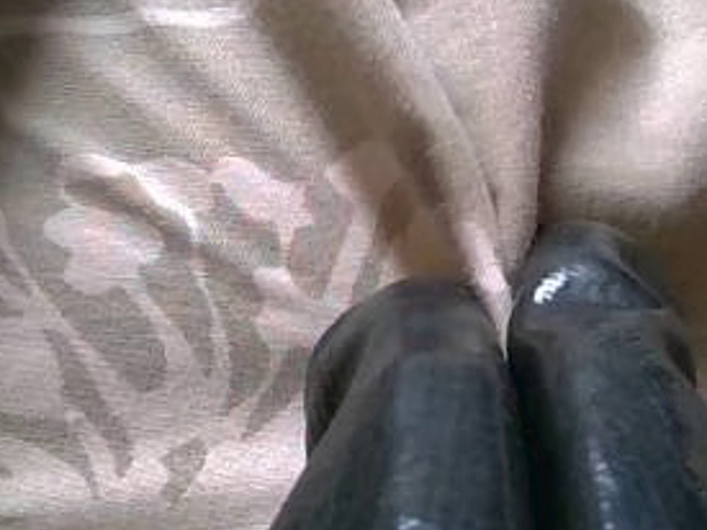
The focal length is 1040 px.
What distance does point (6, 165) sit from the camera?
113 millimetres

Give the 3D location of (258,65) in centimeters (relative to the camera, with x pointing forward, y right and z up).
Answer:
(11.2, -1.0, 2.2)

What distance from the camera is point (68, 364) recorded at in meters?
0.106

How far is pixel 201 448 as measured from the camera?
0.103 metres

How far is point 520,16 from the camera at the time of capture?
0.351 ft

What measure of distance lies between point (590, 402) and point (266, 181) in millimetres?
52

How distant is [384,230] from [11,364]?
0.131 feet

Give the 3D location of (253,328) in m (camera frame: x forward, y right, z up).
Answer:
(0.107, -0.010, -0.007)

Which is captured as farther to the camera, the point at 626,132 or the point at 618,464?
the point at 626,132

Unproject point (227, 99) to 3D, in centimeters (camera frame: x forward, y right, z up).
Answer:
(11.2, -1.4, 1.8)

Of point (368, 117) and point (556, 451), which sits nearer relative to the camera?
point (556, 451)

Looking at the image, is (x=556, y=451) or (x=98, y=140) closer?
(x=556, y=451)

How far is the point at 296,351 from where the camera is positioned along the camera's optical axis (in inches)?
4.19

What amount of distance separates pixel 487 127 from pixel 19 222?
50 millimetres

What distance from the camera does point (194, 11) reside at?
0.380ft

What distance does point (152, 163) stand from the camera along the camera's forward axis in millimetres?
112

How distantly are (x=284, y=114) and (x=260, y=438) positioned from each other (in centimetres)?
3.4

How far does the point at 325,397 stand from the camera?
3.66 inches

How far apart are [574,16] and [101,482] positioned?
0.067m

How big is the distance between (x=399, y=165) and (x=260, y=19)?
2.4 cm

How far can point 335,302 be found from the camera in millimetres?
106
